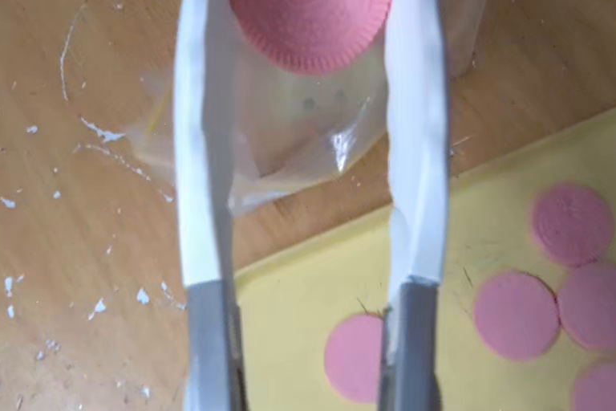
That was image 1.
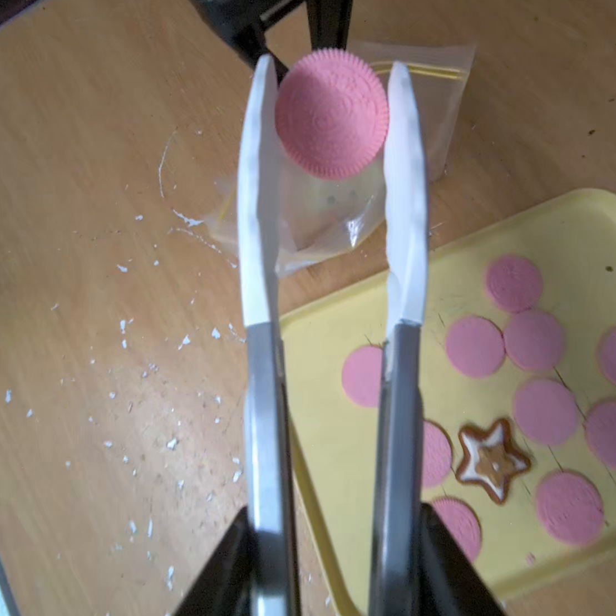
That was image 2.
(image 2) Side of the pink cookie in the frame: right.
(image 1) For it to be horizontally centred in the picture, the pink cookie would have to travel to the left.
